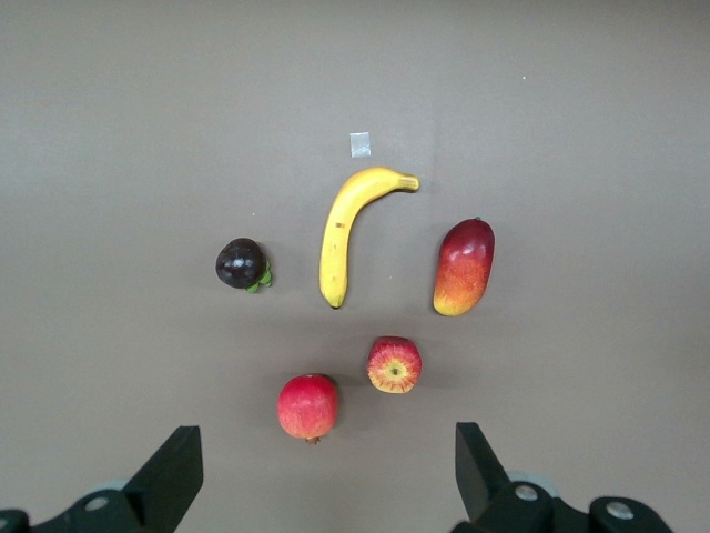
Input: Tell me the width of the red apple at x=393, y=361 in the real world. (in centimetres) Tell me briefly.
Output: Somewhere near 6.3 cm.
